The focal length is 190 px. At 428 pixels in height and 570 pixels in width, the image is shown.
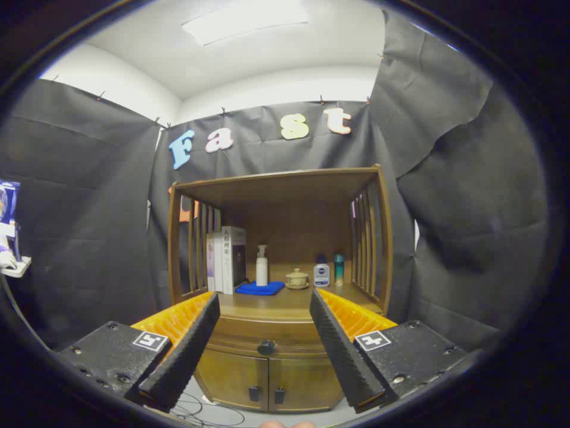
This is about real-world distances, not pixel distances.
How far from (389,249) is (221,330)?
1.479 ft

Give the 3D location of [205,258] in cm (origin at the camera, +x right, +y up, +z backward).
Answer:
(-27.7, -17.9, -61.3)

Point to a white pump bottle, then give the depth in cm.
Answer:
[262, 266], 69.1 cm

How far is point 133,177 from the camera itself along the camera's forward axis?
105.1cm

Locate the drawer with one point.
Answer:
(269, 333)

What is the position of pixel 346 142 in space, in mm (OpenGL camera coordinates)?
(428, 552, -1176)

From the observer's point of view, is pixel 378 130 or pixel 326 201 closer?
pixel 326 201

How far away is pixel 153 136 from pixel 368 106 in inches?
72.44

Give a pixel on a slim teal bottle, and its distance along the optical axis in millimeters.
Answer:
(338, 269), 679 millimeters

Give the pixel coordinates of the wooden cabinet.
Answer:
(273, 362)

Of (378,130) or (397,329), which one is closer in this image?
(397,329)

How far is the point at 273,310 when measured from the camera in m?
0.45

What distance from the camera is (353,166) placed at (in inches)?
44.07

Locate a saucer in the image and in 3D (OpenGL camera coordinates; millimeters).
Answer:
(296, 279), at (45, -264, -644)

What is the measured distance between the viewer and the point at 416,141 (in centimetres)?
76.3

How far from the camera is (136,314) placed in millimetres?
817

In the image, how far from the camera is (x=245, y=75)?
6.370 ft

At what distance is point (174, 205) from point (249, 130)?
1088 mm

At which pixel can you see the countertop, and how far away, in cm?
[276, 300], 53.2 cm

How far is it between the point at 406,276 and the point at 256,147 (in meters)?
1.34

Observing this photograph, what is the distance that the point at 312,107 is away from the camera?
1283mm

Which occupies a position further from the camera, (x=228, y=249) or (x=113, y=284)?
(x=113, y=284)

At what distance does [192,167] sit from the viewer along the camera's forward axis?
4.200 ft
